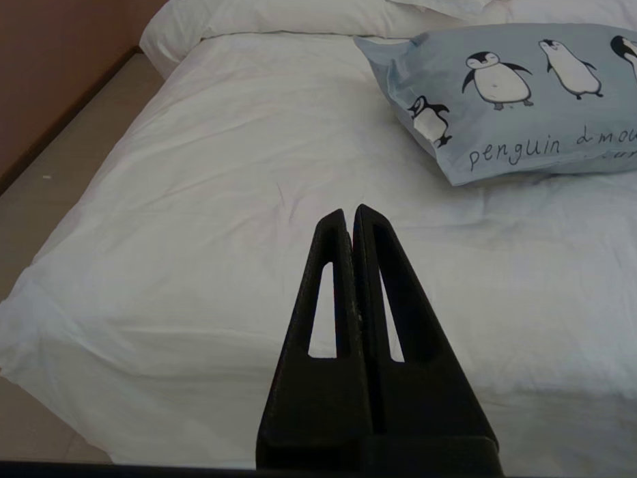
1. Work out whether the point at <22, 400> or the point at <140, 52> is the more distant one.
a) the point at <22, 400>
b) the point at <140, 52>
b
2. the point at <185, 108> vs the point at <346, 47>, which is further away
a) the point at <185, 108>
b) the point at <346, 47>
b
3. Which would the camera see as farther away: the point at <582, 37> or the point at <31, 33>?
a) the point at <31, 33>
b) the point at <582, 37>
a
